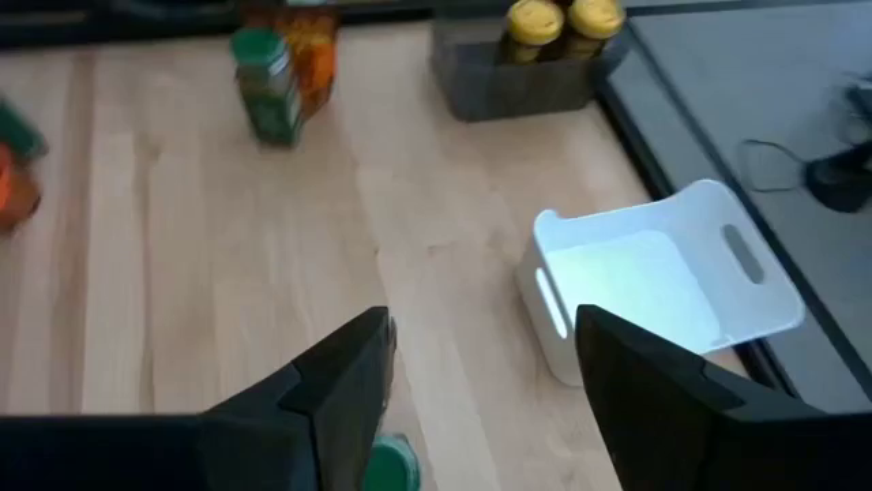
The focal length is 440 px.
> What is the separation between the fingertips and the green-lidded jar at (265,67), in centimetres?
It measures 33.0 centimetres.
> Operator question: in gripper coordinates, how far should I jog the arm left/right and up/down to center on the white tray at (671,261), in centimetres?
It's 21.9 centimetres to the right and 11.0 centimetres down in the gripper's frame.
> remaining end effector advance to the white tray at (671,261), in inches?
About 12.1 inches, forward only.
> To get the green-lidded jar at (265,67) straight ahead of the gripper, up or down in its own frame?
It's up in the gripper's frame.
